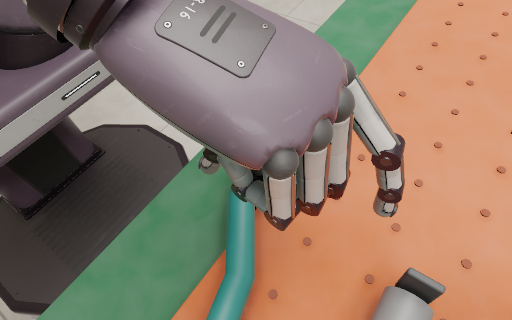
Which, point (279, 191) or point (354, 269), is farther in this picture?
point (354, 269)

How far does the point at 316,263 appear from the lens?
11.33 inches

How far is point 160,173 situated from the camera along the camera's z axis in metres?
0.956

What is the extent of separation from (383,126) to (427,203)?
0.179 metres

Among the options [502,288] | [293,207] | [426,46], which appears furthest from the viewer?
[426,46]

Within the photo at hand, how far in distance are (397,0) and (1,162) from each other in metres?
0.681

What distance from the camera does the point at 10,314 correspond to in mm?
1014

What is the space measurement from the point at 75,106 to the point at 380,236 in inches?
21.11

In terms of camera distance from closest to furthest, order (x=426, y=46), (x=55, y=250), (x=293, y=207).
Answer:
(x=293, y=207)
(x=426, y=46)
(x=55, y=250)

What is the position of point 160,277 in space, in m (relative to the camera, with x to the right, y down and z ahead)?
(-0.088, 0.109, 0.303)

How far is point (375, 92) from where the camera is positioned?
0.403 m

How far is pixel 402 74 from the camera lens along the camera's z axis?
0.417 metres

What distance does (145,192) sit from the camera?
92.1cm

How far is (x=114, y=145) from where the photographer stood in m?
1.040

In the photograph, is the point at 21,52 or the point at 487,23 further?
the point at 21,52

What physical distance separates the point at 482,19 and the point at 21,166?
1.019 m

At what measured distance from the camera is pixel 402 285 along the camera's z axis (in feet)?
0.795

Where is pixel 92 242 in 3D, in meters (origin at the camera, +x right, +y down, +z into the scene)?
(-0.424, 0.214, 0.847)

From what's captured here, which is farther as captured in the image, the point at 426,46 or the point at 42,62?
the point at 42,62

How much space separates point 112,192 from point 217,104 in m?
0.910

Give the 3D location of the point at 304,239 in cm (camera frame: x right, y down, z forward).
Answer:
(4.4, 7.3, 30.0)

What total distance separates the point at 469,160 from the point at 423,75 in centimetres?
13.3

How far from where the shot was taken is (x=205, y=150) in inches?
9.27
